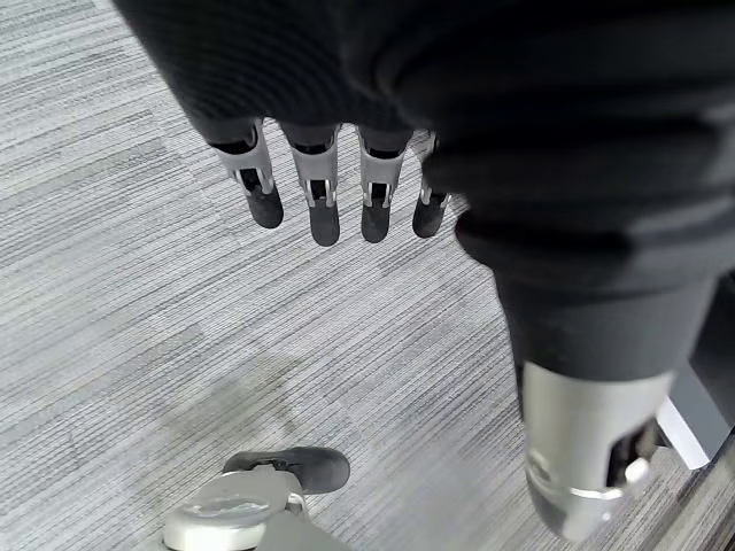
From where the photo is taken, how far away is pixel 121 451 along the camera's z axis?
477 mm

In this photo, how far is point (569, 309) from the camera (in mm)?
61

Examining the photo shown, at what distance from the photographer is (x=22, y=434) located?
0.455 m

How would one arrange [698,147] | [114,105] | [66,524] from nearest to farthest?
[698,147], [66,524], [114,105]

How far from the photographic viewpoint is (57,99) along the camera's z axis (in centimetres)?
53.6

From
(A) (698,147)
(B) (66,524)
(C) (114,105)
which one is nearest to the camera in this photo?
(A) (698,147)

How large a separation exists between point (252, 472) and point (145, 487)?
0.225 metres

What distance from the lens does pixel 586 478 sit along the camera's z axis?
0.258 feet

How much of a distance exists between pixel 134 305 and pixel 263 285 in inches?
6.96

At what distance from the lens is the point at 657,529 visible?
1.960 ft

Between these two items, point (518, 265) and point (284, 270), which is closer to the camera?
point (518, 265)

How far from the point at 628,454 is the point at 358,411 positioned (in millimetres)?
501

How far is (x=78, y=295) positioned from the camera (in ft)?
1.639

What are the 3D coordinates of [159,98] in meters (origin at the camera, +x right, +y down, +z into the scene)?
(-0.343, -0.314, 0.571)

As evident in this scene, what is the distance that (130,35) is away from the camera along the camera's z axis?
580 mm

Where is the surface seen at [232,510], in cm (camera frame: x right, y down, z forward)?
(-9.6, 14.4, 24.2)

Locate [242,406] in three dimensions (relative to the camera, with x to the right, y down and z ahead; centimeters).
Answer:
(-19.1, 16.0, 51.8)

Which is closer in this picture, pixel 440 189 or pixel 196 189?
pixel 440 189

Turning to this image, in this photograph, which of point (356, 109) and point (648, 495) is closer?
point (356, 109)

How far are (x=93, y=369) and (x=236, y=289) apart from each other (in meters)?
0.209

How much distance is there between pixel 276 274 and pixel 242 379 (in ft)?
0.538

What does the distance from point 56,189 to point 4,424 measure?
322 mm

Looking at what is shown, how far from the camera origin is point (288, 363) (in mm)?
542
